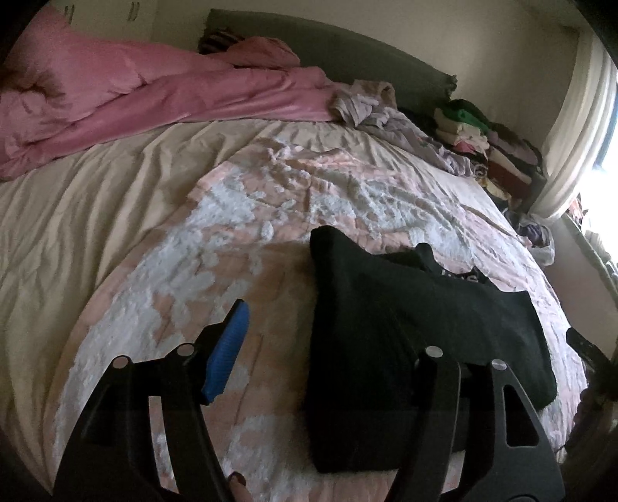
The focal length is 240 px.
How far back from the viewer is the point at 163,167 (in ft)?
1.06

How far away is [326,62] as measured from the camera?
53.23 inches

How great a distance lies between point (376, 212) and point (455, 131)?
1529 millimetres

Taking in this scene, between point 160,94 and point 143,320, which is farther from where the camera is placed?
point 160,94

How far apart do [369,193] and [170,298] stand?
353 mm

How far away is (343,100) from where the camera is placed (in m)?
0.77

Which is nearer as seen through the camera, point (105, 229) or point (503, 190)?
point (105, 229)

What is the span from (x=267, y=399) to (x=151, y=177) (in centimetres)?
33.5

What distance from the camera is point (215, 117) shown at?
1.759 ft

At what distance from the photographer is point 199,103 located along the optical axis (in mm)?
511

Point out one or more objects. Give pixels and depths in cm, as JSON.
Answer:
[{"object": "pink-and-white bedspread", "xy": [270, 201], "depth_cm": 32.0}, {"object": "pink duvet", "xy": [135, 97], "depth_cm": 38.7}, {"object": "black garment", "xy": [406, 328], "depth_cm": 18.4}]

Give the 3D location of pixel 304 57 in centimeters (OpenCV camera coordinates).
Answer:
(-2.5, -136.7, 132.4)

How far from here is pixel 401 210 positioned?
0.41m

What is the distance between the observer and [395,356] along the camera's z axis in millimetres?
157

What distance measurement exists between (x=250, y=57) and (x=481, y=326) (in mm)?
1668

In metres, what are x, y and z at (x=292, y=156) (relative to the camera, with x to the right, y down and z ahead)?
(-0.030, -0.166, 0.422)

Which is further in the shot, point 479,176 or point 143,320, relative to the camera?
point 479,176

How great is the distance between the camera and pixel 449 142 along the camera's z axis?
4.529 feet
